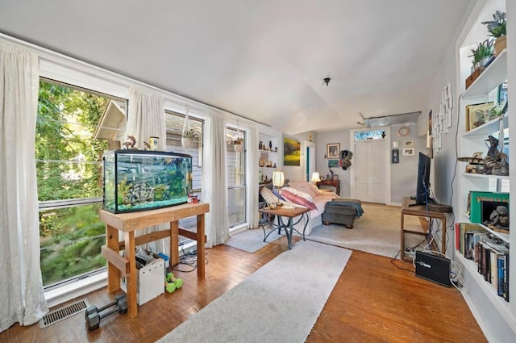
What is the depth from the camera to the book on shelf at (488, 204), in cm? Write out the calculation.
Edge pixels: (469, 206), (509, 206)
Actual size across the view ≈ 31.5 cm
Apparent size = 509 - 469 = 40 px
Focal length ≈ 200 px
Distance from the camera = focal length · actual size / apparent size = 200 · 31.5 / 40 = 157.5 cm
